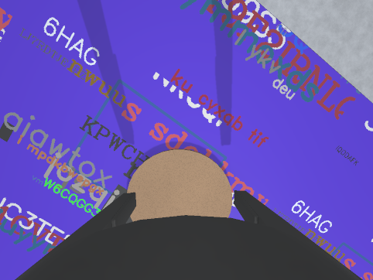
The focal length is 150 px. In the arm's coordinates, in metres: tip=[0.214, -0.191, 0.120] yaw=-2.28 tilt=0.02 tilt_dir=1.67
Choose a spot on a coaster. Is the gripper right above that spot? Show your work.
Coaster: pixel (180, 186)
Where the gripper would land: (185, 186)
Offset right in the picture ≈ -0.004 m
Offset up in the picture ≈ 0.000 m
Picture right, in the arm's axes = (cos(yaw), sin(yaw)) = (cos(-2.28), sin(-2.28)) = (-0.651, -0.759)
Picture up, in the arm's axes = (-sin(yaw), cos(yaw)) = (0.759, -0.651)
Move = offset right * picture right + offset up * picture up = -0.004 * (-0.651, -0.759) + 0.000 * (0.759, -0.651) = (0.003, 0.003) m
Goal = tip + move = (0.214, -0.191) + (0.003, 0.003) = (0.217, -0.188) m
Length of the move = sqrt(0.003^2 + 0.003^2) = 0.004 m
Lined up (within 0.02 m)? 0.004 < 0.02, so yes
